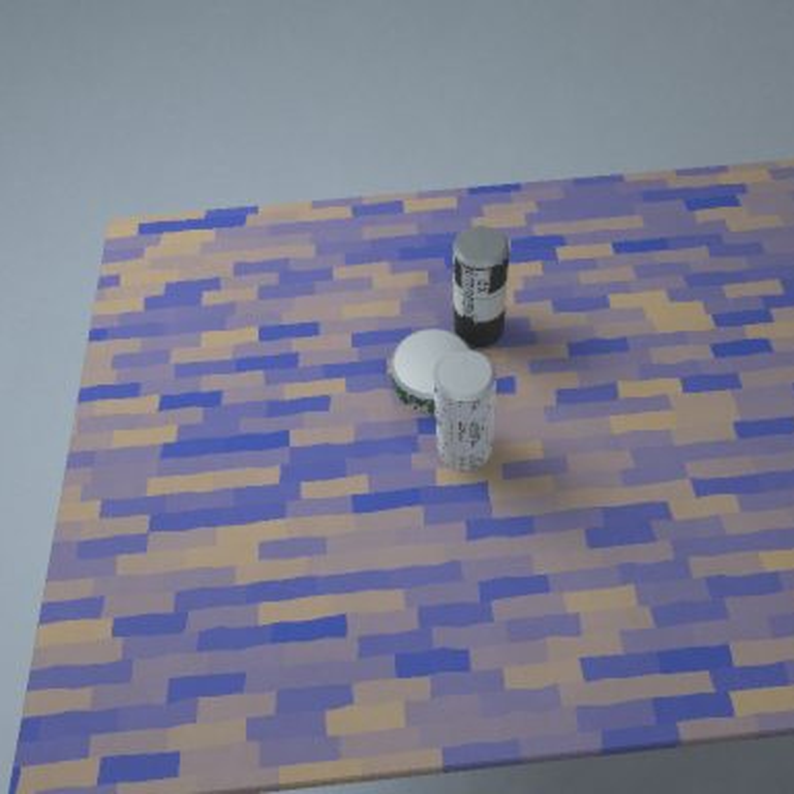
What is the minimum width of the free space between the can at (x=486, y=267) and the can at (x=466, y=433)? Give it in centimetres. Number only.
9.2
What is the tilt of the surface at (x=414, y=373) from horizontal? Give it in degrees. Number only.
0
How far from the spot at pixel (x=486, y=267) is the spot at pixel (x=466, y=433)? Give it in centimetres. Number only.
15.5
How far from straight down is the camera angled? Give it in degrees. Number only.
32
